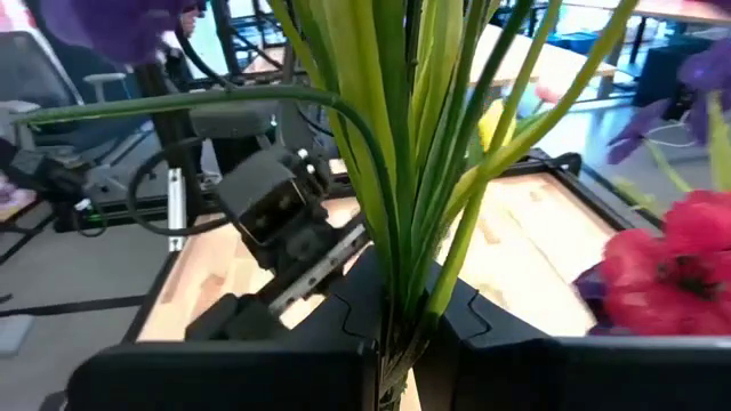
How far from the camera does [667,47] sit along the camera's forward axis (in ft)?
9.387

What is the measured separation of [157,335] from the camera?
0.492m

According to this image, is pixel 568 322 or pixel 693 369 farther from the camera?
pixel 568 322

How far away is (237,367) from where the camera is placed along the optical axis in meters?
0.034

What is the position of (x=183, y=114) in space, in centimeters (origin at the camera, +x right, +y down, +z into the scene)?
(-31.9, -15.4, 65.5)

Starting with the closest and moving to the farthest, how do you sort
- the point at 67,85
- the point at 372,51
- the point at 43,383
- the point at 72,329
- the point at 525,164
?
the point at 372,51
the point at 525,164
the point at 43,383
the point at 72,329
the point at 67,85

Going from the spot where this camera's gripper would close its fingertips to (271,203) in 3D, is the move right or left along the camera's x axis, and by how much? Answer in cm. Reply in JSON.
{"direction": "left", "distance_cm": 7.0}

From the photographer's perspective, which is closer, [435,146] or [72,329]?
[435,146]

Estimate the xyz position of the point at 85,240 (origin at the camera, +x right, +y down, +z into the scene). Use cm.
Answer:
(-165.7, 23.0, 219.1)

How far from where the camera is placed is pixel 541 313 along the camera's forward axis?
1.545ft

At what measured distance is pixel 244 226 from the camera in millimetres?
234

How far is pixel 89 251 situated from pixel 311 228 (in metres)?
2.378

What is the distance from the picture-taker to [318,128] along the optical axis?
1.305 ft

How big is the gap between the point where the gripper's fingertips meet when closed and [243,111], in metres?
0.212

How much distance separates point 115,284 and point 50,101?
1.430 meters

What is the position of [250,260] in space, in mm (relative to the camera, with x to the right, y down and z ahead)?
(-184, 97, 609)

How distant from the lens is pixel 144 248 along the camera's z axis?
6.778 feet

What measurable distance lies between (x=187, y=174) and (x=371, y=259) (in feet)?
2.263

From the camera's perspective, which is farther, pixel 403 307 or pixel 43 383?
pixel 43 383

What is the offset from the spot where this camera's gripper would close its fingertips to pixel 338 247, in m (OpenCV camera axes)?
(-0.028, 0.014, 0.158)

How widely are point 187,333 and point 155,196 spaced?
643 mm

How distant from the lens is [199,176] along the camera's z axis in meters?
0.721

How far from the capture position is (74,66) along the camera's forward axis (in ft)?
8.207

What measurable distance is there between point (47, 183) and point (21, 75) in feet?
7.494

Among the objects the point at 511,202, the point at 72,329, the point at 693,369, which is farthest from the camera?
the point at 72,329

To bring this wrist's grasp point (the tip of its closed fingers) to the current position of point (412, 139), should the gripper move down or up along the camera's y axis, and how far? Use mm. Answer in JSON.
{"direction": "up", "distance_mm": 32}

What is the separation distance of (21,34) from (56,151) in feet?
2.326
